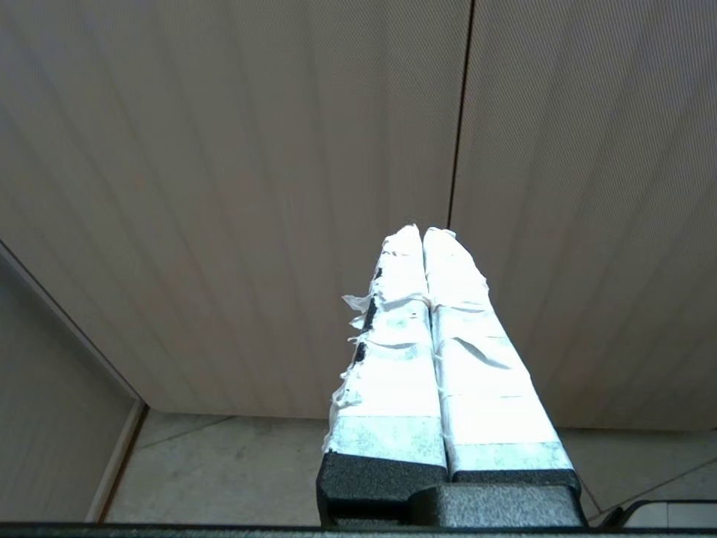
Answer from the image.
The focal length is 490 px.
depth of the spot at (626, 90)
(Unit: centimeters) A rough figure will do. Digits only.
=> 30
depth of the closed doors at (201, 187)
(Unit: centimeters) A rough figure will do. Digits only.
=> 40
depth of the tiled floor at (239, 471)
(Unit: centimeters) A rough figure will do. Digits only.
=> 74
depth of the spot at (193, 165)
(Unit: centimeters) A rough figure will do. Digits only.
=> 38
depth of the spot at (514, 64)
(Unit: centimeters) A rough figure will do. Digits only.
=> 30
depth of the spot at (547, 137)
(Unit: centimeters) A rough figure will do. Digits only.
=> 33
